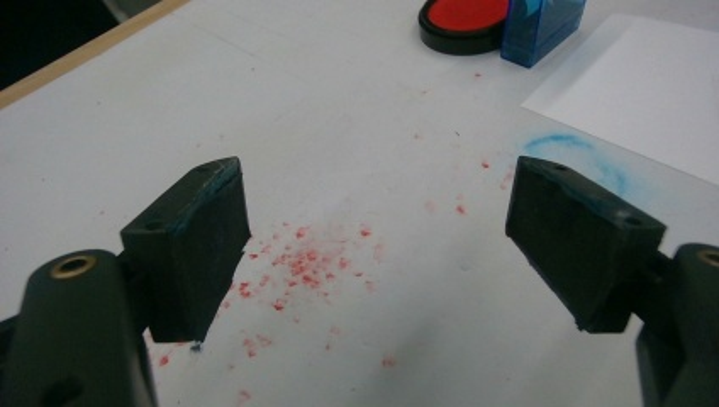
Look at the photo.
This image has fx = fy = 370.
**Can you tell how far pixel (33, 177) is from the camera (cm)? Roughly is fine. Digits only.**
25

**farther from camera: pixel (545, 231) or pixel (306, 309)?**
pixel (306, 309)

**Which object, pixel (623, 345) or pixel (190, 104), has more distance to the camera?**
pixel (190, 104)

**Camera-to-pixel (36, 111) range (cm)? Roughly is fine. Digits only.**
30

**dist pixel (190, 104) to pixel (33, 177) (cm)? Roughly is fine. Digits only.**
12

**How far away does pixel (660, 294) sit from the point where this was shot (cm)? Roughly is fine. Digits only.**
7

